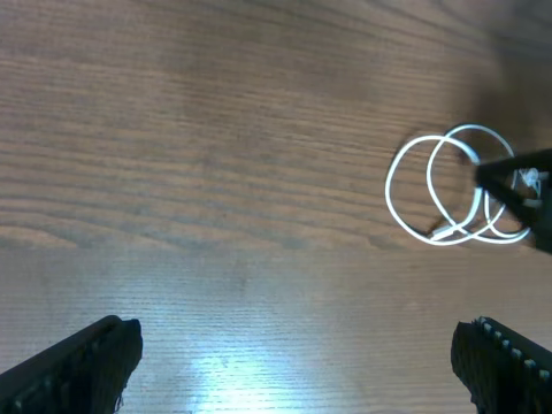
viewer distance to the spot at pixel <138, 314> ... 12.1 inches
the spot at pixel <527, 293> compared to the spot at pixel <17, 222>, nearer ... the spot at pixel <17, 222>
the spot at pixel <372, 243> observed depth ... 13.4 inches
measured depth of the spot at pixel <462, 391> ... 14.2 inches
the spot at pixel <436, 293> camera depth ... 13.9 inches
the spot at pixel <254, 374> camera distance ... 12.8 inches
